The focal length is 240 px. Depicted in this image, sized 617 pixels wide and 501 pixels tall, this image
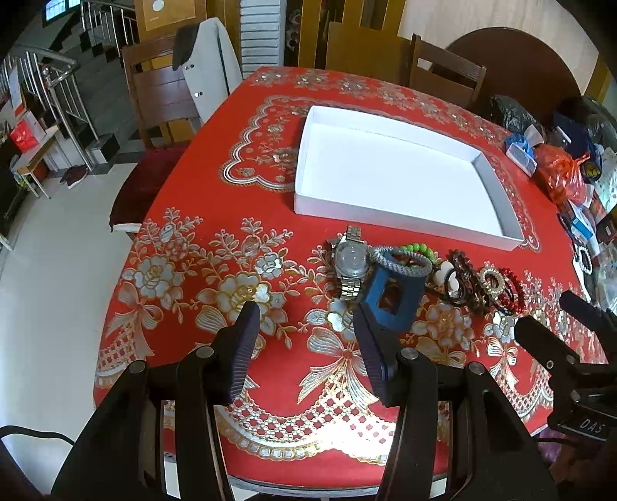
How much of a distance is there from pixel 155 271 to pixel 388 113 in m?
0.50

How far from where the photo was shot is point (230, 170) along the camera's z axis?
0.955 ft

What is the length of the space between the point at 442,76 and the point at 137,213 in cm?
143.1

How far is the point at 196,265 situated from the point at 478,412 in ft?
0.80

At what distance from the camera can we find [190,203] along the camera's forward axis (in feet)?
0.85

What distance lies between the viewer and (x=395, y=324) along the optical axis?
0.18 metres

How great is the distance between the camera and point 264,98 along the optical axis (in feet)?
1.33

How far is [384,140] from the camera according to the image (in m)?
0.35

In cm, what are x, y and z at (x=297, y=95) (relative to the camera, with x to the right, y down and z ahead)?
(-1.8, -32.8, 41.9)

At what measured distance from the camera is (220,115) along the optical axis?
0.37 meters

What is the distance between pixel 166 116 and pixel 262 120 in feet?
2.25

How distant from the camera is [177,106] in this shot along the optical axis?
702mm

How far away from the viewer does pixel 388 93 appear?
482 millimetres

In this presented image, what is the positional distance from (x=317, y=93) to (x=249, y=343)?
514 millimetres

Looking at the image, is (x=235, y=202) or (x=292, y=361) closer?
(x=292, y=361)

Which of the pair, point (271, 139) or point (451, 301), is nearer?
point (451, 301)

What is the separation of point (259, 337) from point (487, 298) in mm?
258

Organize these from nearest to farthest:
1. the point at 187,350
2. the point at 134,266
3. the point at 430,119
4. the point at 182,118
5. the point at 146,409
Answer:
1. the point at 146,409
2. the point at 187,350
3. the point at 134,266
4. the point at 430,119
5. the point at 182,118

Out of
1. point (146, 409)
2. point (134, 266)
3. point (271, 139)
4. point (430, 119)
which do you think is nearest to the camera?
point (146, 409)

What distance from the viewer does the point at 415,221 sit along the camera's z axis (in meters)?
0.24

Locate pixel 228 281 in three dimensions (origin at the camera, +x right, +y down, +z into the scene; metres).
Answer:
(-0.074, 0.028, 0.218)

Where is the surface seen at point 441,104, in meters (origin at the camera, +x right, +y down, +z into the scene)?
(0.399, -0.435, 0.515)

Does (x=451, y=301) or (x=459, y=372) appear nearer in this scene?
(x=459, y=372)
